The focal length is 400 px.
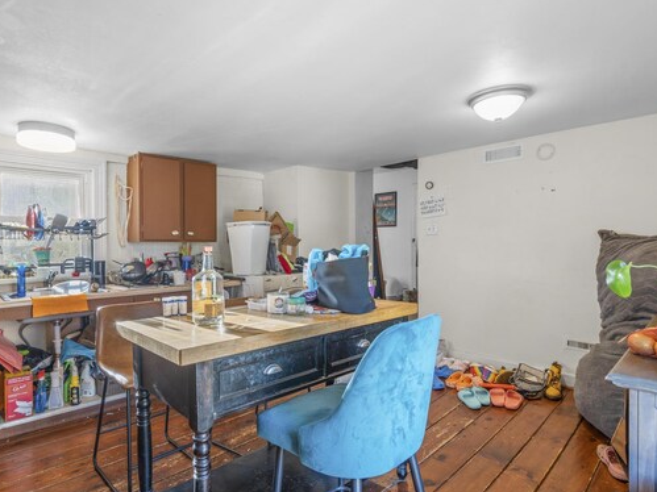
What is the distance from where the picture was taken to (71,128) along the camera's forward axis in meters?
2.91

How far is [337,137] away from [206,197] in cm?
154

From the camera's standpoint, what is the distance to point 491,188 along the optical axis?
3917mm

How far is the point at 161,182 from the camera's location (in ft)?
12.3

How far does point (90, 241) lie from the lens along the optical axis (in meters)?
3.48

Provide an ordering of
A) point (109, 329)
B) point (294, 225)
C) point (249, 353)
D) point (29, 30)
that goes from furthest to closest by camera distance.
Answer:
point (294, 225) > point (109, 329) > point (29, 30) > point (249, 353)

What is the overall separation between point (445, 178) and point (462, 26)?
8.30ft

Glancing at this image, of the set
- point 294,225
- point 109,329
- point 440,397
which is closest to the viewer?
point 109,329

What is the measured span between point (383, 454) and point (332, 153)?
10.5 feet

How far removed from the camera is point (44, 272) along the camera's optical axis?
3257 mm

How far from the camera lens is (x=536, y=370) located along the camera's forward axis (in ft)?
11.8

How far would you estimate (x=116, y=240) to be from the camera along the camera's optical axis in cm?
372

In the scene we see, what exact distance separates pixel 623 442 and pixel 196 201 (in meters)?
3.70

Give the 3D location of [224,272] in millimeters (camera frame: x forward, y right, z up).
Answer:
(4516, -1201, -310)

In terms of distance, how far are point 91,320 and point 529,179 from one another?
396 cm

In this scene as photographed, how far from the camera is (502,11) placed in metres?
1.67

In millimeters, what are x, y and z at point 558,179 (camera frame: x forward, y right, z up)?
(3553, 1911, 553)

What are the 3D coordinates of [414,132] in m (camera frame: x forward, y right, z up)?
(3.40, 0.69, 0.94)

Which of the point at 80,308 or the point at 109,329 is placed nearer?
the point at 109,329

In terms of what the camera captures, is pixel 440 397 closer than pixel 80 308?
No

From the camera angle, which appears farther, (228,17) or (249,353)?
(228,17)

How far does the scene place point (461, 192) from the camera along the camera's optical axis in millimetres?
4109

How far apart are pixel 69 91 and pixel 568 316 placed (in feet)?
13.2
